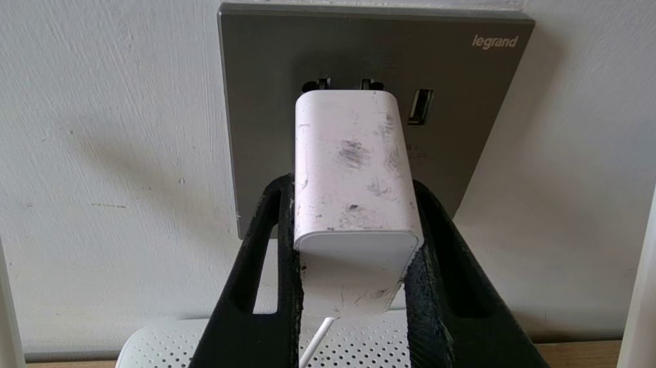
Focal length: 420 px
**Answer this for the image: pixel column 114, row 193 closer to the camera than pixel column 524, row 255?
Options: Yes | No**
Yes

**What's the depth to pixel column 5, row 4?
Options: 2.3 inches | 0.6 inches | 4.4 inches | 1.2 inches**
4.4 inches

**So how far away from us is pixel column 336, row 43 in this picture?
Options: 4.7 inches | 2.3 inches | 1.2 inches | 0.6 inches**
4.7 inches

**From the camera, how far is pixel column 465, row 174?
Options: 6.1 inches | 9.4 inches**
6.1 inches

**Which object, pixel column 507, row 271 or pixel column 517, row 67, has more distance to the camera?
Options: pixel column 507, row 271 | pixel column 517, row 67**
pixel column 507, row 271

